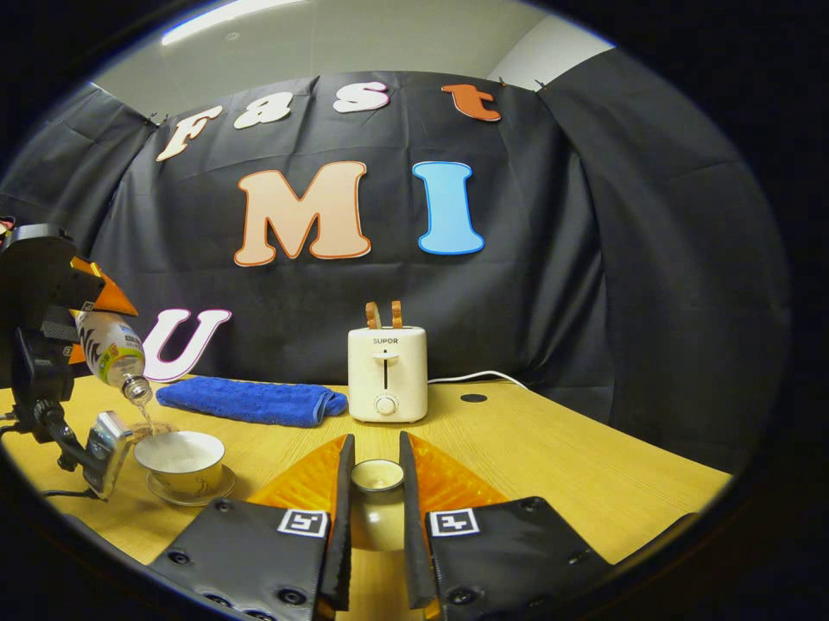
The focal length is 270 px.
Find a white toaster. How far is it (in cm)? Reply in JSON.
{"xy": [385, 348], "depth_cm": 43.1}
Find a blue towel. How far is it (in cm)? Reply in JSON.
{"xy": [274, 404], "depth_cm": 45.7}
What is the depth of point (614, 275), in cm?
53.2
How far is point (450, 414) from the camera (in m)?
0.472
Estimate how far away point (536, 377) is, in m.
0.681
